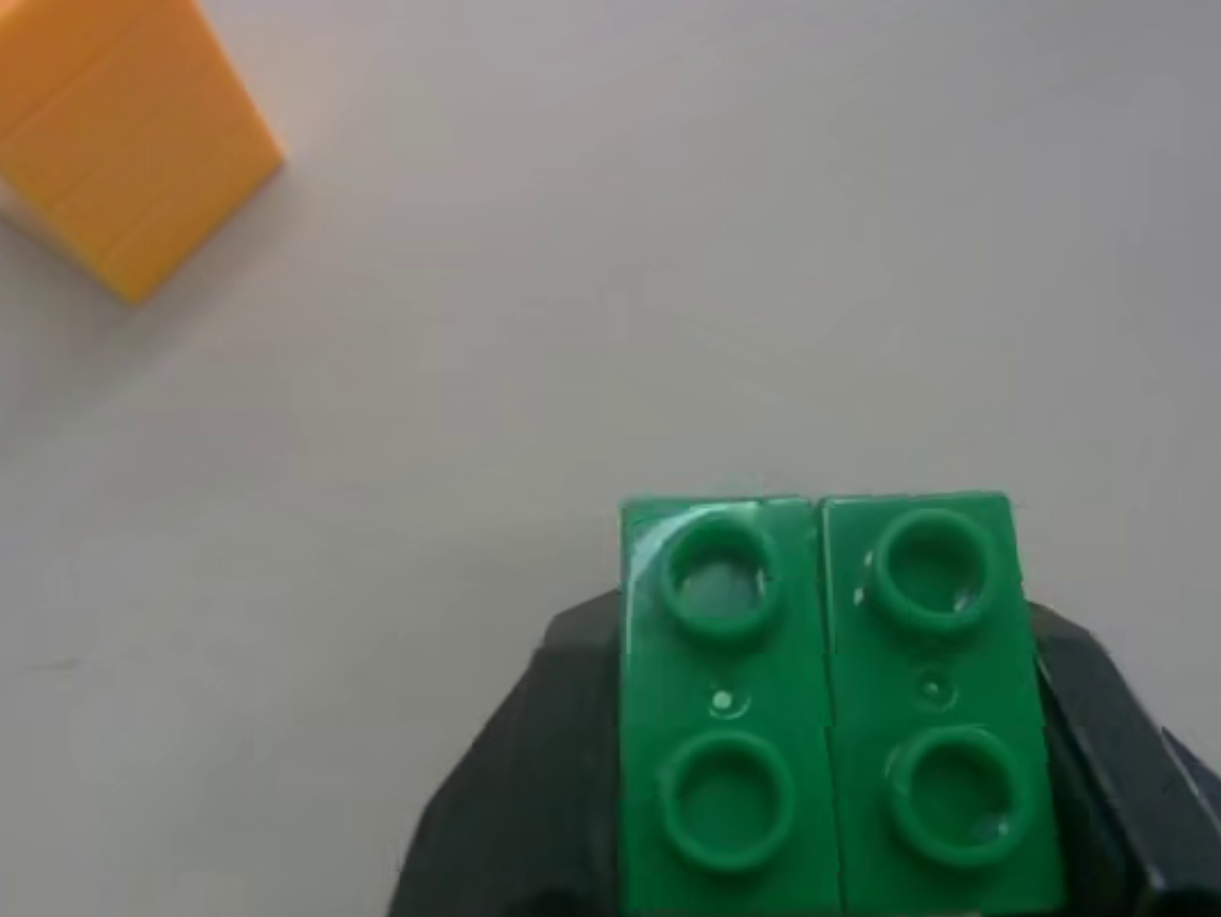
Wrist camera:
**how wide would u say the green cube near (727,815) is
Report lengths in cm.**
1.7 cm.

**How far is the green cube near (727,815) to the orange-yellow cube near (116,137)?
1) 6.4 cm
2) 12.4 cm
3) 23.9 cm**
2) 12.4 cm

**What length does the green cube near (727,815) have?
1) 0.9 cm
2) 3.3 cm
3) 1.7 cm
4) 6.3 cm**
2) 3.3 cm

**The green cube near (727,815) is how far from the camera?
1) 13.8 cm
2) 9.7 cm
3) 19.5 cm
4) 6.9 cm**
4) 6.9 cm

